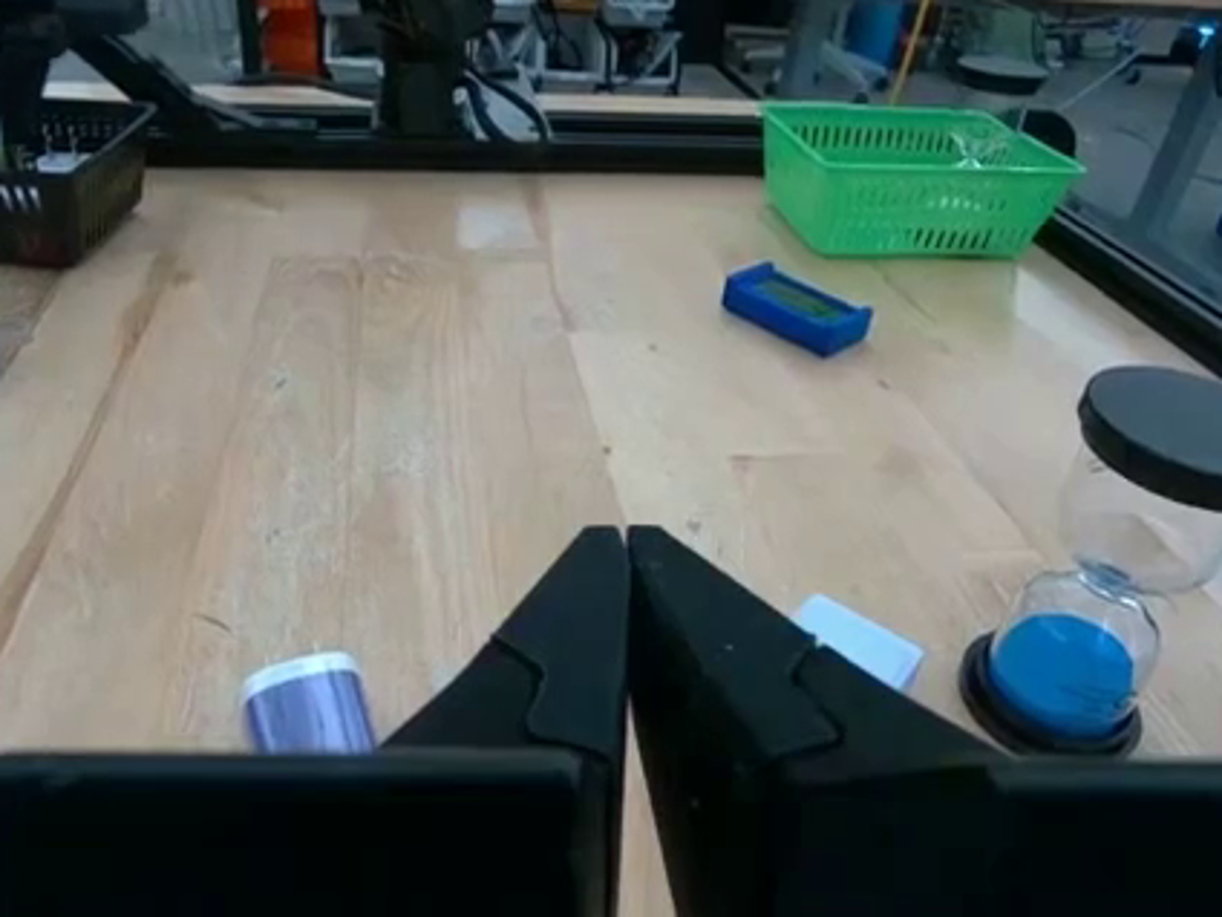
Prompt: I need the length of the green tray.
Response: 0.162 meters

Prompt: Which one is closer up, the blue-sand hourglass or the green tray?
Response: The blue-sand hourglass

